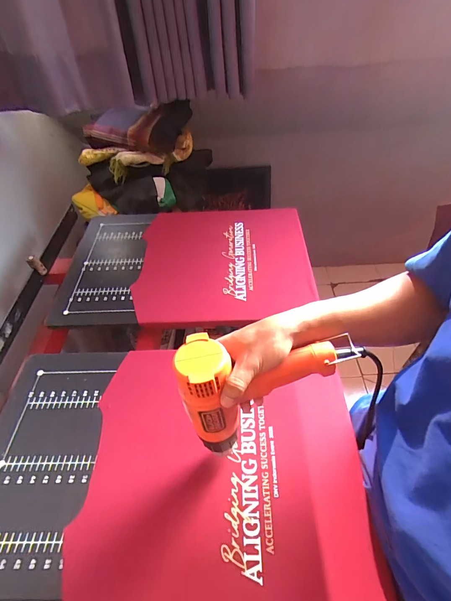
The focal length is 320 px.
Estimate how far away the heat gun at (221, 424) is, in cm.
40.3
